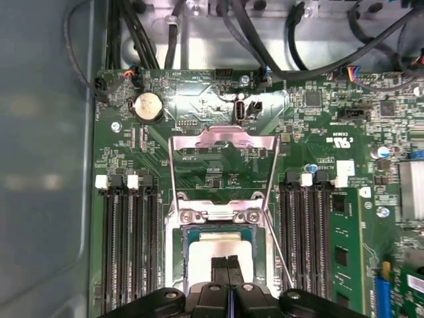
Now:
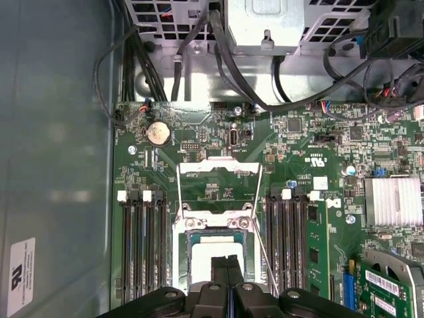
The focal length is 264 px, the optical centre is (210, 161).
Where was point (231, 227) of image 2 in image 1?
[237, 221]
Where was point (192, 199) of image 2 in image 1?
[189, 187]
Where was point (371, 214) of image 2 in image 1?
[408, 206]
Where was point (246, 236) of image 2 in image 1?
[255, 232]
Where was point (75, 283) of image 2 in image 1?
[30, 294]
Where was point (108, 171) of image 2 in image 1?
[86, 152]
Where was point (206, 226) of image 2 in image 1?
[206, 219]
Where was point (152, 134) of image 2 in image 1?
[141, 107]
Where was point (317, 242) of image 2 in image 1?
[346, 239]
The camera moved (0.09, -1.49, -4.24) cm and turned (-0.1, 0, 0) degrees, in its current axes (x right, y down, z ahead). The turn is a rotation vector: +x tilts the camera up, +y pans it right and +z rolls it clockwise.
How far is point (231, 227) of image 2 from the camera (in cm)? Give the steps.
Match in image 1: (237, 221)
Lens distortion: small
Without the rotation = (237, 221) rotated by (0.1, 0, 0) degrees = (237, 221)
Parallax in x = 237 - 231 = 6 px, too small to triangulate
Depth ≈ 22.6 cm
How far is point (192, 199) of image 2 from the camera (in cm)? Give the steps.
Match in image 1: (189, 187)
Lens distortion: small
Without the rotation = (189, 187) rotated by (0.1, 0, 0) degrees = (189, 187)
Parallax in y = 187 - 199 = -12 px
Pixels from centre = 187 - 161 = 26 px
Depth = (focal length × move down - pixels from centre × move ahead) / parallax = (264 × (-1.49) - 26 × (-4.24)) / (-12) = (-393.36 - (-110.24)) / (-12) = -283.12 / (-12) = 23.6 cm
